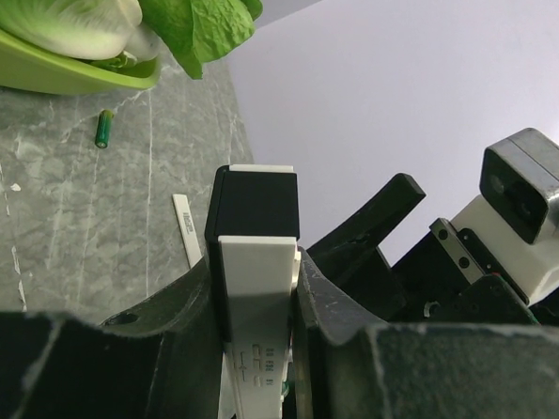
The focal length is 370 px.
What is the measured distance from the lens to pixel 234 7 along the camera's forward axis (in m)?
0.28

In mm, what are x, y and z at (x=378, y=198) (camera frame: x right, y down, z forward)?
(59, -6, 221)

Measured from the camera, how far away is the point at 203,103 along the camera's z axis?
25.18 inches

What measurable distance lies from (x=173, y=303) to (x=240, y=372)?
0.07m

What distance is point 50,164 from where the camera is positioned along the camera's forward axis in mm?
284

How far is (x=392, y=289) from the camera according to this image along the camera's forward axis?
22.3 cm

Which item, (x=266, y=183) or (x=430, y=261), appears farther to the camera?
(x=430, y=261)

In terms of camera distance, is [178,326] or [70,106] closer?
[178,326]

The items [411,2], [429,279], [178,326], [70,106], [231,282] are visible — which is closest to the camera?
[178,326]

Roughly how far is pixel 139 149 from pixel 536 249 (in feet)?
1.23

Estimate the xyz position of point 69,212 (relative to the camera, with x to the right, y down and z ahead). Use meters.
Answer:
(-0.166, 0.003, 0.288)

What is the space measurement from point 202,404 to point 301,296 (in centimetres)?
3.7

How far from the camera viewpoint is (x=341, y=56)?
2.727 feet

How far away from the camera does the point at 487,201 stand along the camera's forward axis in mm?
198

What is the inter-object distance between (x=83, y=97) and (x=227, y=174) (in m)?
0.31

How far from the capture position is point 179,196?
45.7 cm

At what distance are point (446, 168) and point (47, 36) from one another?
2.395 ft

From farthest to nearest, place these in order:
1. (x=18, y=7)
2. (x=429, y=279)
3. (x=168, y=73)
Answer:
(x=168, y=73), (x=429, y=279), (x=18, y=7)

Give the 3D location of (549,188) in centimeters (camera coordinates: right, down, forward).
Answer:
(11.3, -0.9, 15.3)

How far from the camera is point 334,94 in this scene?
2.721ft

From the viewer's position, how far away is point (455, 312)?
191 mm

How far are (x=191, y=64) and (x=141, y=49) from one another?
46 mm

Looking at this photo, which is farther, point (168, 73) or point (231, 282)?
point (168, 73)
